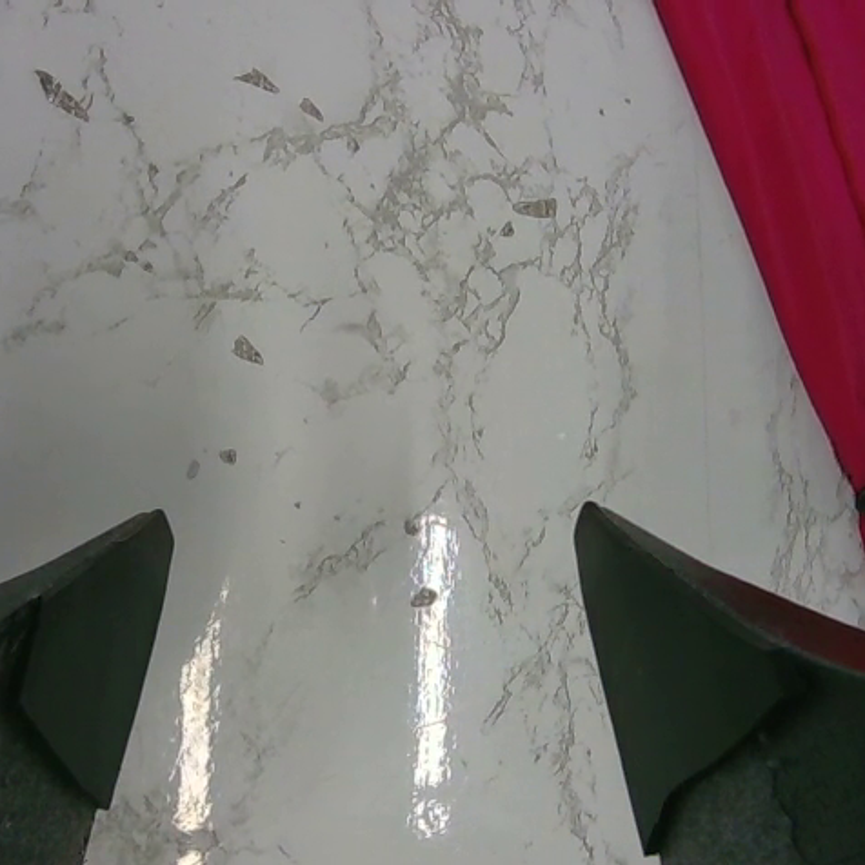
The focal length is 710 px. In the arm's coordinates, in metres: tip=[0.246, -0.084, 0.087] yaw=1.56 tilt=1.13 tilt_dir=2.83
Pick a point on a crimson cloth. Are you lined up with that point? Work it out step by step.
Crimson cloth: at (793, 80)
Spot straight below the gripper: (235, 537)
Gap right in the picture: about 0.310 m
Gap up in the picture: about 0.253 m
Picture right, in the arm's axes = (cos(yaw), sin(yaw)) = (cos(1.56), sin(1.56)) = (0.011, 1.000)
Picture up, in the arm's axes = (-sin(yaw), cos(yaw)) = (-1.000, 0.011)
Move = gap right * picture right + gap up * picture up = 0.310 * (0.011, 1.000) + 0.253 * (-1.000, 0.011) = (-0.250, 0.313) m
New position = tip + move = (0.246, -0.084) + (-0.250, 0.313) = (-0.004, 0.229) m
Distance to move = sqrt((-0.250)^2 + 0.313^2) = 0.401 m
Lined up (within 0.02 m)? 0.401 >= 0.02, so no
